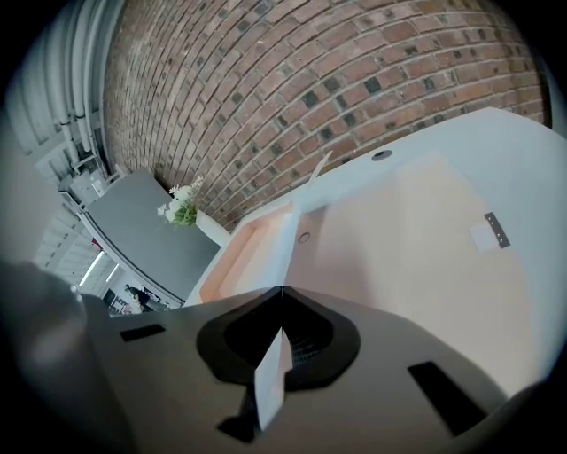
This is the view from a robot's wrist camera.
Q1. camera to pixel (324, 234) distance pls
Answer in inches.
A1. 9.4

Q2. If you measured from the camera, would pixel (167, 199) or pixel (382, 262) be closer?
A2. pixel (382, 262)

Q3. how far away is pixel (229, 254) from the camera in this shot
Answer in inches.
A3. 14.0

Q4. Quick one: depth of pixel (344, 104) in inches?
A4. 11.6

